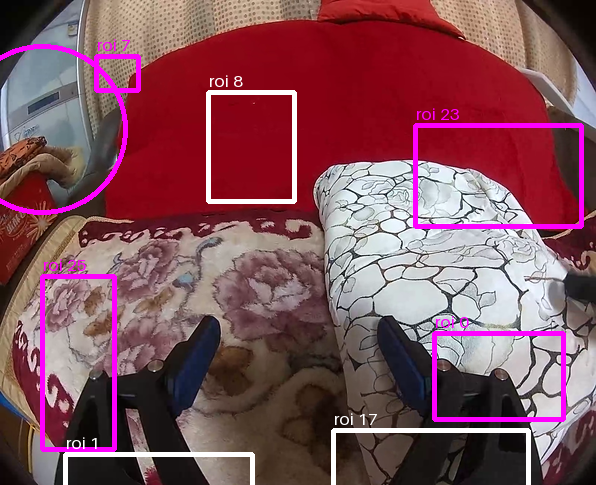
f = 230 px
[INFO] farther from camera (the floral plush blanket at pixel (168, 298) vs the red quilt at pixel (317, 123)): the red quilt
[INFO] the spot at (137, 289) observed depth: 25.6 centimeters
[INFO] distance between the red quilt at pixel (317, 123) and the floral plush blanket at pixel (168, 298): 39.7 centimeters
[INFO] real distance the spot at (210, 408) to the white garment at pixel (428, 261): 19.5 centimeters
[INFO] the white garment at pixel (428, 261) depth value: 12.9 centimeters
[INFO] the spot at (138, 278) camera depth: 27.6 centimeters
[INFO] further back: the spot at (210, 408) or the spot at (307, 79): the spot at (307, 79)
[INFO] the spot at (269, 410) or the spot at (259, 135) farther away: the spot at (259, 135)
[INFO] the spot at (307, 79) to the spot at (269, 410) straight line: 56.1 centimeters
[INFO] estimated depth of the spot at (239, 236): 32.2 centimeters
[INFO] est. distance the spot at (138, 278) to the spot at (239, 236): 16.8 centimeters
